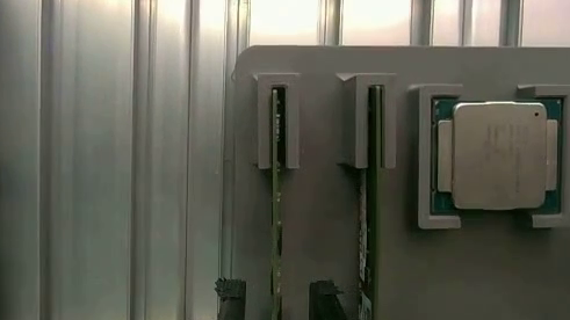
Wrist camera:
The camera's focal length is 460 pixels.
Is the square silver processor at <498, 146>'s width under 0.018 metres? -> no
